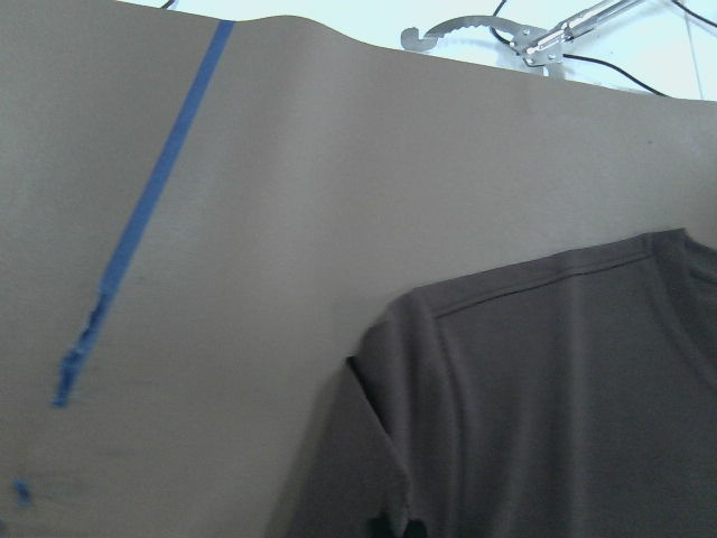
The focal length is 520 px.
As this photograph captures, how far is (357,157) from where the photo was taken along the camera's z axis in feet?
0.988

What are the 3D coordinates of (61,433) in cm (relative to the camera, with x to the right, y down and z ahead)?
(-12.8, 6.9, 22.3)

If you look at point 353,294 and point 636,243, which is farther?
point 636,243

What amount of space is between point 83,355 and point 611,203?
28.9 centimetres

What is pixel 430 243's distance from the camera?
0.279m

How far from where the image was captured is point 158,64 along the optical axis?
1.057 ft

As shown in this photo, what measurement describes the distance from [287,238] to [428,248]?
0.075 metres

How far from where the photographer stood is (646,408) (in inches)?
9.75

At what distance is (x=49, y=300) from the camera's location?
24.9 centimetres

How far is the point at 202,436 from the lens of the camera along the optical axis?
227 millimetres

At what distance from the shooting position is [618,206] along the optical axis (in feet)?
0.984

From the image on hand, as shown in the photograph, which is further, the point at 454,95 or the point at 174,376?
the point at 454,95

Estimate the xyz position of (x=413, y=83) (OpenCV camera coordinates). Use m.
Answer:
(0.035, -0.120, 0.331)

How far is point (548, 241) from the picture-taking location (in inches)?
11.26

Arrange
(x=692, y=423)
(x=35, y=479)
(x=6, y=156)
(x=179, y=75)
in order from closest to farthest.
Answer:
(x=35, y=479), (x=692, y=423), (x=6, y=156), (x=179, y=75)

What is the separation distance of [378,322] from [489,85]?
0.590 ft

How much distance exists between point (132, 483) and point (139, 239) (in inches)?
4.64

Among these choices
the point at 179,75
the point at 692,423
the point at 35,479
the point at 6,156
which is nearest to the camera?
the point at 35,479

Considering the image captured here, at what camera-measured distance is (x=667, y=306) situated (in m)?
0.274

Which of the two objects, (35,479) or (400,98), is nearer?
(35,479)

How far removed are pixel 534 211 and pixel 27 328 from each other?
0.266 meters

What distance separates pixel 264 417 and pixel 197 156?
0.497ft

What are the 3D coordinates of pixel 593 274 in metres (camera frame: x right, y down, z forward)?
(0.125, 0.001, 0.279)
